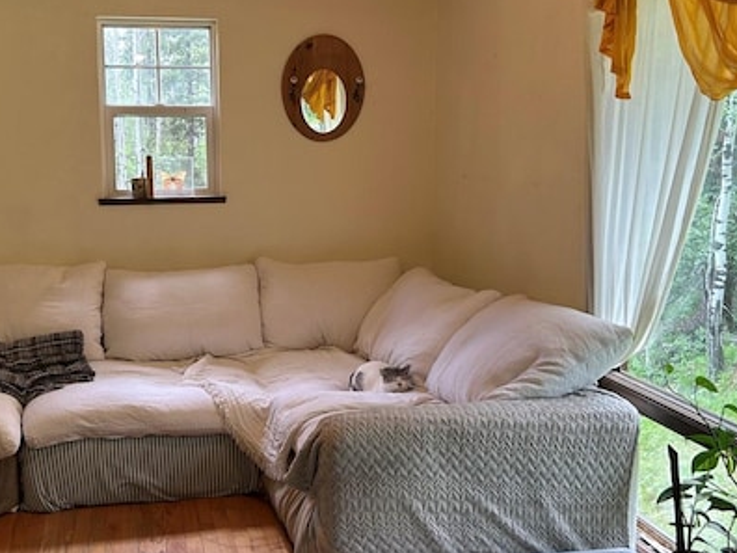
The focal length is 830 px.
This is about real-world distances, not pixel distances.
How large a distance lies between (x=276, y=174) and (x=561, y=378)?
207 cm

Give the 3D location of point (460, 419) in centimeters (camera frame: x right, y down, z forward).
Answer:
(27, 42, 250)

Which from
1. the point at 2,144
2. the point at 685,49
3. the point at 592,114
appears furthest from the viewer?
the point at 2,144

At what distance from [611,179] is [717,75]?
0.62 meters

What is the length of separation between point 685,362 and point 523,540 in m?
0.77

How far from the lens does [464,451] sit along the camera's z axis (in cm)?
249

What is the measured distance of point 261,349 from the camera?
13.0ft

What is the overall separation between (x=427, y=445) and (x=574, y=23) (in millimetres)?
1653

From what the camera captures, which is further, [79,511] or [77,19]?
[77,19]

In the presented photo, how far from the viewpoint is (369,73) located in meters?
4.30

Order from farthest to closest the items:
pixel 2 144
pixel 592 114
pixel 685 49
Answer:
pixel 2 144 > pixel 592 114 > pixel 685 49

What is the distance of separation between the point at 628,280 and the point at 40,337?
8.05 feet

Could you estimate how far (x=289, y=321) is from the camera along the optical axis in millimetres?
3993

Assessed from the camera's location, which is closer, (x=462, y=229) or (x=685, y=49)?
(x=685, y=49)

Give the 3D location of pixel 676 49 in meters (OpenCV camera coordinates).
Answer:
(0.91, -0.68, 2.54)

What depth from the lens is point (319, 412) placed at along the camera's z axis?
275 cm

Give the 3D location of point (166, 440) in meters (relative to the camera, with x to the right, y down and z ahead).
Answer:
(-0.79, 0.64, 3.20)

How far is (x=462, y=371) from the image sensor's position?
291cm

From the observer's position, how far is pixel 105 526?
3019 mm

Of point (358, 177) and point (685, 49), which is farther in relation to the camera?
point (358, 177)

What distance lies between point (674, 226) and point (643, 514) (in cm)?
109

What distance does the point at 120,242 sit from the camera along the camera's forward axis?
4047 mm

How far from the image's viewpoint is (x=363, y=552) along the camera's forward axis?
243 centimetres
